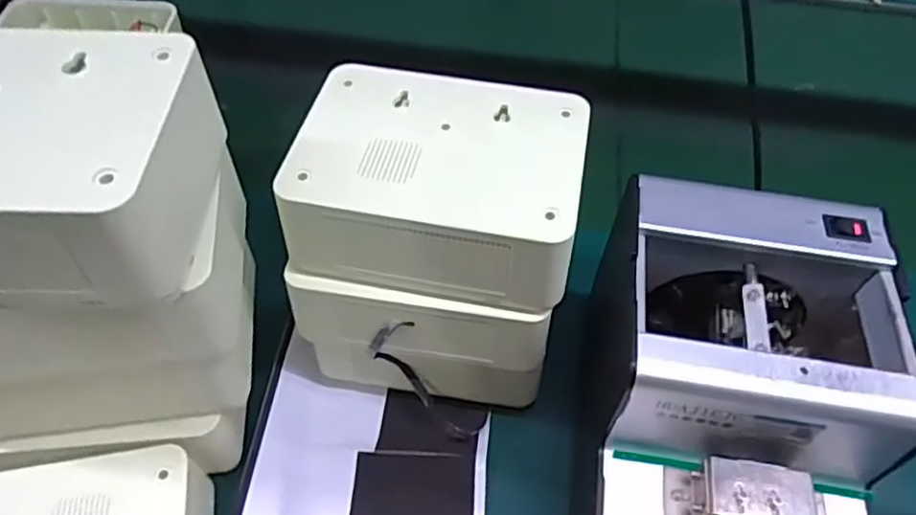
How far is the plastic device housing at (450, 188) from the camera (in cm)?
33.9
